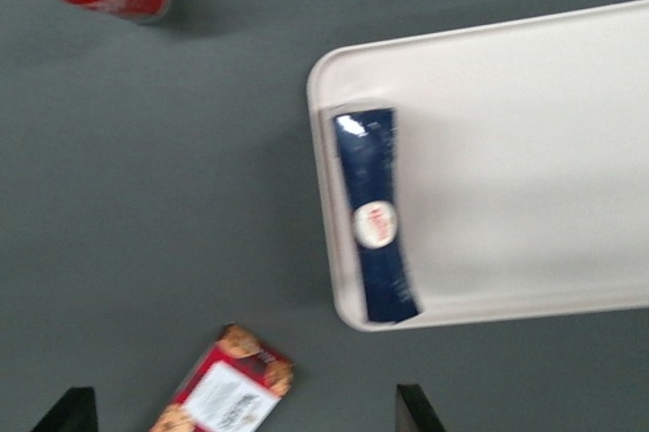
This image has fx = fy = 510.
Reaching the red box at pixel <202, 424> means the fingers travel 0.063 m left, 0.203 m down and 0.313 m forward.
